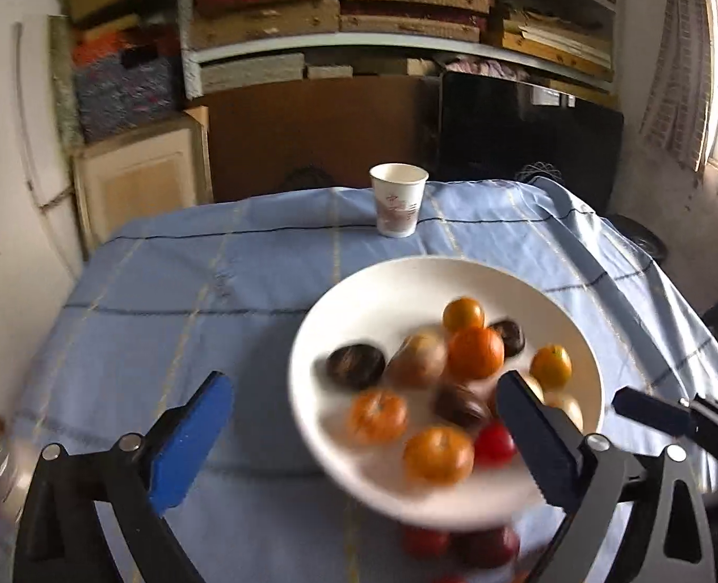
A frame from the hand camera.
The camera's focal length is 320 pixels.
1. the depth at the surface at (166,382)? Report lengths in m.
about 0.250 metres
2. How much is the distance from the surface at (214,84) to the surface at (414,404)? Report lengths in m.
about 1.269 metres
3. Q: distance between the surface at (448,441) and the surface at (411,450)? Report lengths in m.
about 0.023 metres
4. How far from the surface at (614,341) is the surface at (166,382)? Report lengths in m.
about 0.465 metres
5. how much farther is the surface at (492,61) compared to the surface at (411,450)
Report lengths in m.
about 0.839 metres
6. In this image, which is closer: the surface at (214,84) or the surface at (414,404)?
the surface at (414,404)
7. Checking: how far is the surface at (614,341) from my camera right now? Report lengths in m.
about 0.279 metres
